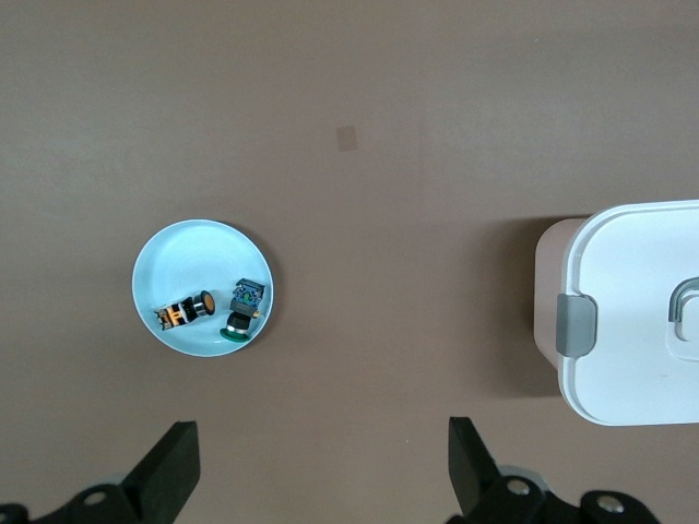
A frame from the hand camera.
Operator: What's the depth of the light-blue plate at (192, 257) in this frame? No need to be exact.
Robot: around 0.56 m
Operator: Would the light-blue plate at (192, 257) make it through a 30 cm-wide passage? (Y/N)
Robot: Y
